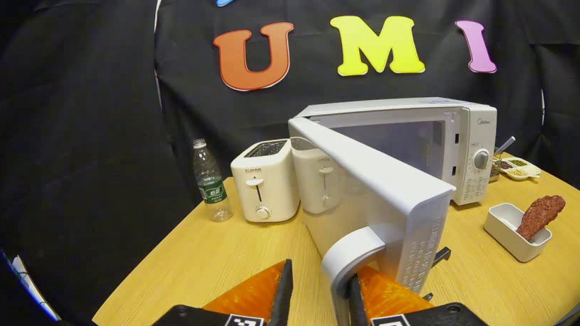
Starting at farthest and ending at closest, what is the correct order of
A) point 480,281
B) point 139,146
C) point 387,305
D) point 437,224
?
point 139,146
point 480,281
point 437,224
point 387,305

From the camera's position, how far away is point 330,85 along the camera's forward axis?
2.526 feet

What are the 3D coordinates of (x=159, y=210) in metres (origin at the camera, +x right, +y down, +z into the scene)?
(-0.519, 0.210, 0.769)

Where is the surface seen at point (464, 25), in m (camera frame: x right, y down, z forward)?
(0.707, -0.674, 0.567)

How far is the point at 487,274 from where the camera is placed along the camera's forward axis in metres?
0.198

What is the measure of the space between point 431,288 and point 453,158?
0.294 meters

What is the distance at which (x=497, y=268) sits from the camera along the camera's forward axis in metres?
0.197

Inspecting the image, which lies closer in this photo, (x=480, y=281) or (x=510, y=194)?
(x=480, y=281)

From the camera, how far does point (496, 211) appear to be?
0.980ft

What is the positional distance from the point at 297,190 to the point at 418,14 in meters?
0.923

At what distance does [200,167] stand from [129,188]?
449mm

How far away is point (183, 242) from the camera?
0.440 m

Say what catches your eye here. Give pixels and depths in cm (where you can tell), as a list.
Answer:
- water bottle (212,181)
- door handle (353,258): 11.2 cm
- toaster (265,189): 45.8 cm

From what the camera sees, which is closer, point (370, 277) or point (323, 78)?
point (370, 277)

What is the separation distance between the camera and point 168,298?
0.896ft

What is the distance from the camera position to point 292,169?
48.0 centimetres

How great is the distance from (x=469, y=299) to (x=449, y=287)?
4.1cm

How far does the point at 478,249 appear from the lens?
0.254 meters
